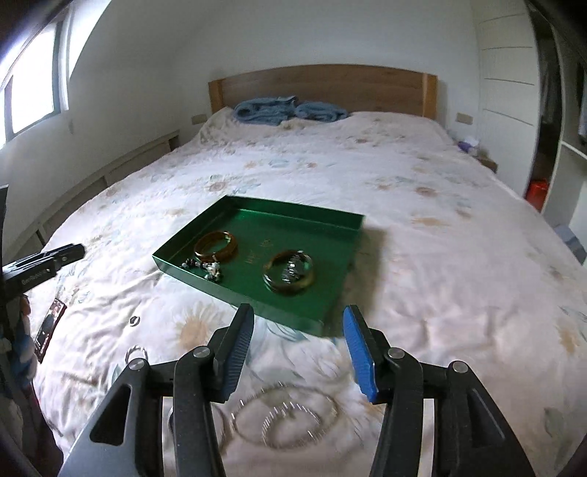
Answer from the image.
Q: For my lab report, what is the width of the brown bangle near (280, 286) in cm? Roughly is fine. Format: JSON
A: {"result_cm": 7}
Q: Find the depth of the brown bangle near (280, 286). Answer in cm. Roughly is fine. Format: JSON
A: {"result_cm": 29}
